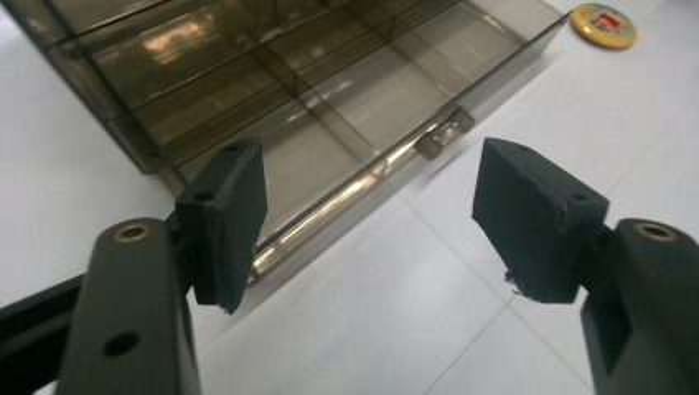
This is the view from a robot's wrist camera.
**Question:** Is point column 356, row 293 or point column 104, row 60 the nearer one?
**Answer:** Point column 104, row 60

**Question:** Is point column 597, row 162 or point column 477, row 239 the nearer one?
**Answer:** Point column 477, row 239

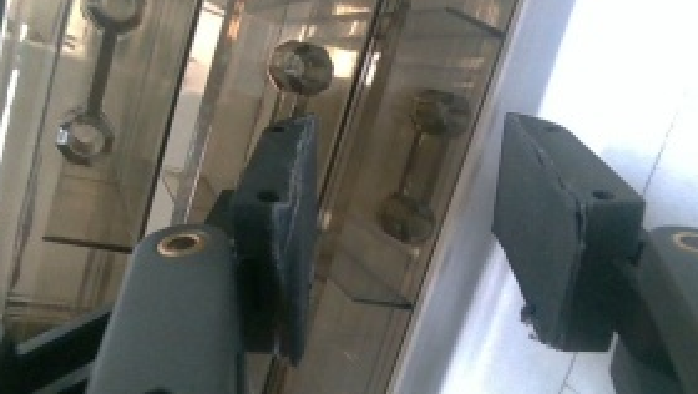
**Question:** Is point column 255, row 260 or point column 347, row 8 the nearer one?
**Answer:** Point column 255, row 260

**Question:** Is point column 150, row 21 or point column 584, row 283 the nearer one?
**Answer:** Point column 584, row 283

